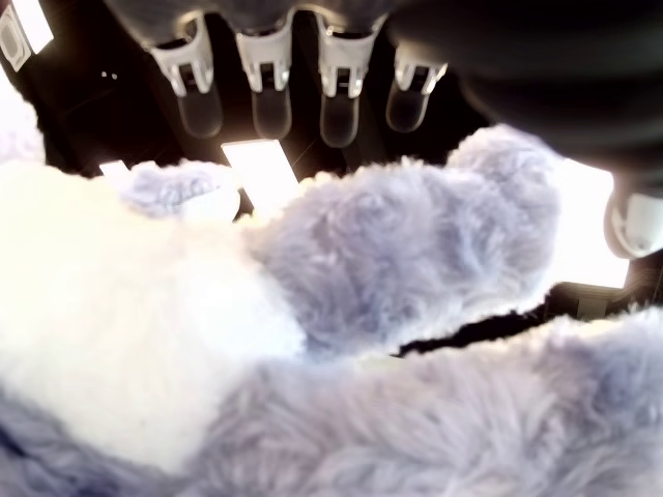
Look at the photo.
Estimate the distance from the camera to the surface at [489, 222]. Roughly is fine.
83 millimeters
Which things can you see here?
Plush toy, robot fingers, ceiling lights
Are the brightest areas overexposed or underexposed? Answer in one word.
Overexposed
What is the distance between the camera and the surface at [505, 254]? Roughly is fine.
84 millimeters
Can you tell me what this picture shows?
A fluffy greyish-purple and white plush toy is seen up close beneath dark robotic fingers, with bright lights against a dark background.
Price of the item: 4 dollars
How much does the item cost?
The item costs 4 dollars.
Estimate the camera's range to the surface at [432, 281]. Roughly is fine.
83 millimeters
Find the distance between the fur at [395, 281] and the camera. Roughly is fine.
82 millimeters
